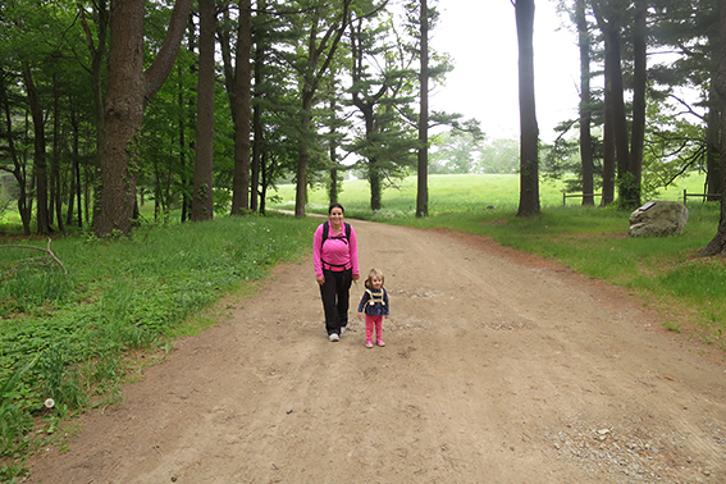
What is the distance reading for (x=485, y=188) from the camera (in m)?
51.4

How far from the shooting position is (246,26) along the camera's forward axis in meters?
17.5

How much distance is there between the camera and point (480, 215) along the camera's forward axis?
65.2ft

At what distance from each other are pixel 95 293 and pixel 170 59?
7.14 metres

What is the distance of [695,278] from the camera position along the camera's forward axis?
737 centimetres

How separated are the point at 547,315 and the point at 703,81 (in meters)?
25.7

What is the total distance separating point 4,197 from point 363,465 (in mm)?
64503

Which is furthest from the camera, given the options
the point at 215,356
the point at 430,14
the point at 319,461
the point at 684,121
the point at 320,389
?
the point at 684,121

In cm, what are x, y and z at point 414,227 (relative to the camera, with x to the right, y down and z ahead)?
(274, -78, 2167)

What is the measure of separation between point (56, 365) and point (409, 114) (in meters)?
27.9

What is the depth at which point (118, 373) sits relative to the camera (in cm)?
435

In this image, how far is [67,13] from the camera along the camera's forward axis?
52.5 feet

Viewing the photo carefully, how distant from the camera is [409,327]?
6.05 m

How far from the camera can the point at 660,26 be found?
17.5 meters

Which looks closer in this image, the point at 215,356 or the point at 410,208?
the point at 215,356

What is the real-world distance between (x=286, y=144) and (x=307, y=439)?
22649 mm

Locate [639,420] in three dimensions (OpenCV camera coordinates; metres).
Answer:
(2.49, 1.60, 3.63)

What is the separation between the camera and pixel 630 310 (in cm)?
685

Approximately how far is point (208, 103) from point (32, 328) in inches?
472

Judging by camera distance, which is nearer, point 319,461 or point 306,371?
point 319,461

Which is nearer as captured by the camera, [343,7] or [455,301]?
[455,301]

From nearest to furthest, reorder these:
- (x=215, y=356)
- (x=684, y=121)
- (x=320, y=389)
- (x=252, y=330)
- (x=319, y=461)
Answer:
(x=319, y=461) → (x=320, y=389) → (x=215, y=356) → (x=252, y=330) → (x=684, y=121)

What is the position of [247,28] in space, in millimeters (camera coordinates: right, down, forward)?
(-4946, -9164, 17586)
